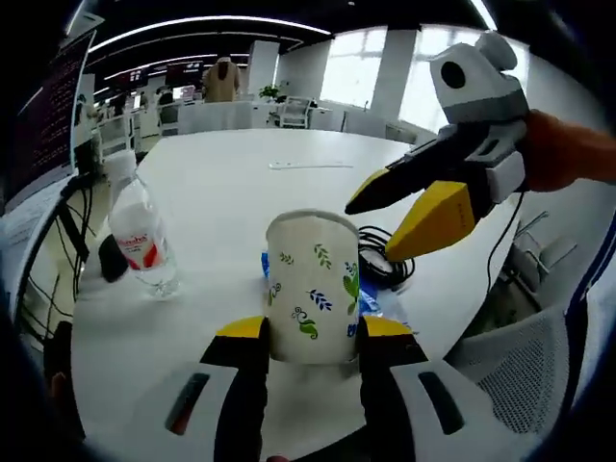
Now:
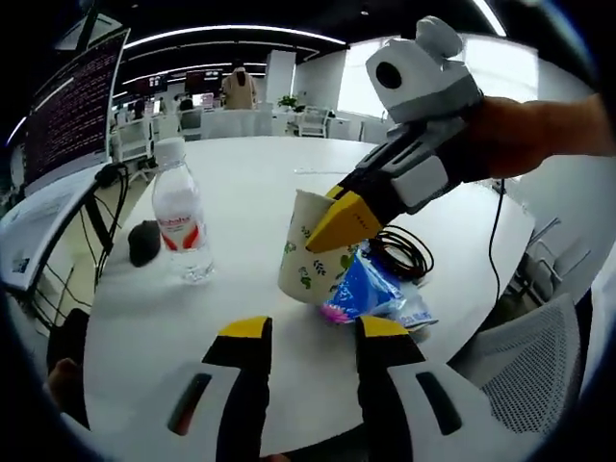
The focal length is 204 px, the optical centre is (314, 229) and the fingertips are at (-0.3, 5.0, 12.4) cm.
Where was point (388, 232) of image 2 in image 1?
[366, 233]
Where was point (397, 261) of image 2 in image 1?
[372, 266]
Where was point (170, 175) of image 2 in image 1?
[123, 192]
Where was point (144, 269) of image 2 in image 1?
[116, 285]
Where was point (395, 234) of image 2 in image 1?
[373, 235]
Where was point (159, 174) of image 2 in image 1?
[112, 191]
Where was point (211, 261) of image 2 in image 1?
[176, 276]
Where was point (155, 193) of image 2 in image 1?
[111, 212]
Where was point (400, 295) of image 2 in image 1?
[377, 307]
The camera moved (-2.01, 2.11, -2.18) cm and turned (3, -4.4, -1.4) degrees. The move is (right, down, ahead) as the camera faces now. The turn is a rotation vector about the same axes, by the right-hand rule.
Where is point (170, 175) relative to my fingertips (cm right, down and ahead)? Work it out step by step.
Match in image 1: (123, 192)
Lens distortion: noticeable, but triangulation still works here
Without the rotation = (123, 192) rotated by (-3, 4.4, 1.4) degrees = (153, 201)
Shift in y = 201 - 175 = 26 px
Pixels from centre = 201 - 229 = -28 px
Depth = (focal length * move down - pixels from centre * move ahead) / shift = (204 * 2.11 - (-28) * (-2.18)) / 26 = (430.44 - 61.04) / 26 = 369.4 / 26 = 14.2 cm
Right of the camera ~ -12.6 cm
Down from the camera ~ -4.7 cm
From the fingertips = (right, down, depth) - fingertips = (-12.6, -4.7, 14.2) - (-0.3, 5.0, 12.4) = (-12.3, -9.7, 1.8) cm
Between the fingers? no
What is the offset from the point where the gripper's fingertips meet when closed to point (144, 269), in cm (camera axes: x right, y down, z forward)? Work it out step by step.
Match in image 1: (116, 285)
Lens distortion: too large to triangulate
Depth by eye ~ 21.8 cm
Right of the camera ~ -25.0 cm
Down from the camera ~ 5.8 cm
From the fingertips = (right, down, depth) - fingertips = (-25.0, 5.8, 21.8) - (-0.3, 5.0, 12.4) = (-24.7, 0.8, 9.4) cm
Between the fingers? no
